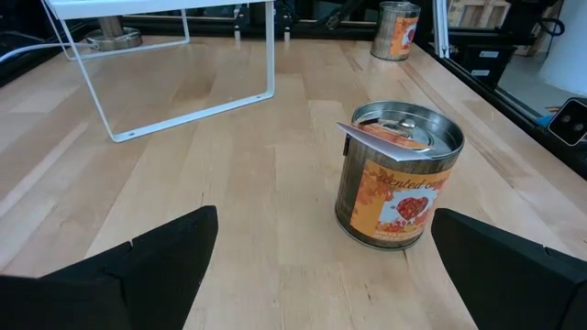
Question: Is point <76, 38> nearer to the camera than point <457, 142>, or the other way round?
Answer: point <457, 142>

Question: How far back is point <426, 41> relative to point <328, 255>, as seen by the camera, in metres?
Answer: 0.452

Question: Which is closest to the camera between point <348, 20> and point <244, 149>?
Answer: point <244, 149>

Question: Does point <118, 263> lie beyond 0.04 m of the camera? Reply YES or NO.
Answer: YES.

